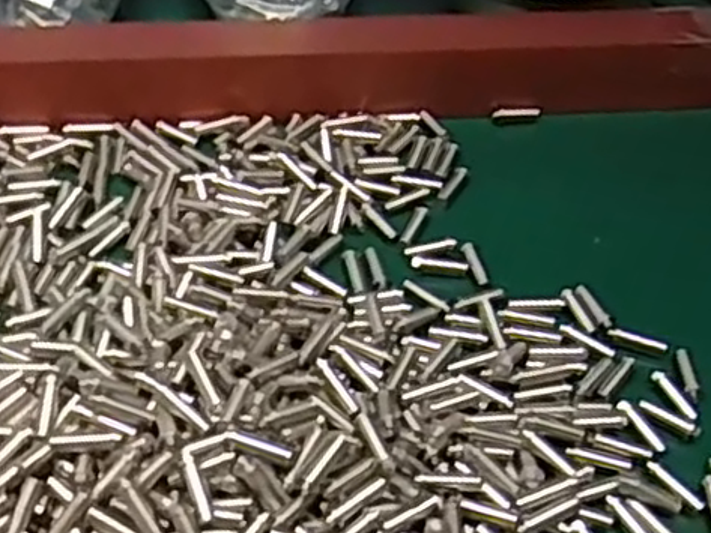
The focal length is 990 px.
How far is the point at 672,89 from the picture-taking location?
456 millimetres

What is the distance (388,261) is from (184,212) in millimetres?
81

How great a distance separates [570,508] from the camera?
12.05 inches

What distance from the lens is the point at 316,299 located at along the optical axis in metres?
0.360

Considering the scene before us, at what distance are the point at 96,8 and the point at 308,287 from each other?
187mm

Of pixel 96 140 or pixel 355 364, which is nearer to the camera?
pixel 355 364

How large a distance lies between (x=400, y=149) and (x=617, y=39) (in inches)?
4.13

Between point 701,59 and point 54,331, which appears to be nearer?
point 54,331

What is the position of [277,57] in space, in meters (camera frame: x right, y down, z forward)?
(-0.033, -0.089, 0.420)

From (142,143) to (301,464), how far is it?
0.580 ft

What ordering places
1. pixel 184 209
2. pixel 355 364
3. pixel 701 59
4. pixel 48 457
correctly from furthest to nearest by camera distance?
pixel 701 59 > pixel 184 209 > pixel 355 364 > pixel 48 457

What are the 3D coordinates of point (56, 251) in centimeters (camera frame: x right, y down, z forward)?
(-11.2, -0.6, 36.8)

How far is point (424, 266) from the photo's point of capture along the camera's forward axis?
14.86 inches

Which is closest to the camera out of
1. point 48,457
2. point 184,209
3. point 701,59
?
point 48,457

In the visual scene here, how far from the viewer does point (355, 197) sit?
397 millimetres

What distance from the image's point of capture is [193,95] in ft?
1.389

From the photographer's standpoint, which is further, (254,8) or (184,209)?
(254,8)

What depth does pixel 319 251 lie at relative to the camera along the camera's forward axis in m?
0.380

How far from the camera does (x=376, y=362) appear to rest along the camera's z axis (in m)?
0.339

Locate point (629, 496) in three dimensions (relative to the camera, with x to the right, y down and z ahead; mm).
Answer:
(85, 72, 314)

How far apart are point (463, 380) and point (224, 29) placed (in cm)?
19.5

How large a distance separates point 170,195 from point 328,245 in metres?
0.067

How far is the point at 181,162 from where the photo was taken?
16.13 inches
